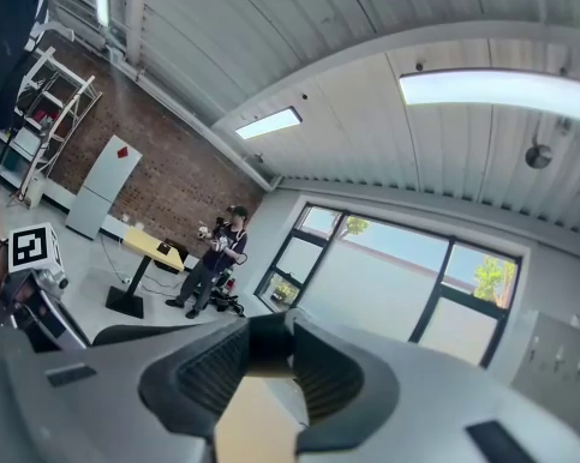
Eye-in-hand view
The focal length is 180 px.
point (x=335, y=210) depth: 3.30 metres
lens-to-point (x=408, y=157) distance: 1.74 metres
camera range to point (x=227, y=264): 2.22 metres
